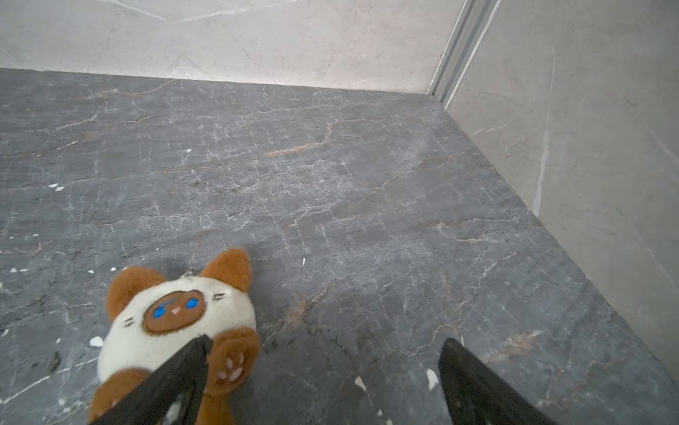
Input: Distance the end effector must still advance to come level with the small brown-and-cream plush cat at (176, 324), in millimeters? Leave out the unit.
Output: 21
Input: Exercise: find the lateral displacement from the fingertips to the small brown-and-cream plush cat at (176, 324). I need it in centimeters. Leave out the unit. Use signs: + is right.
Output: -8
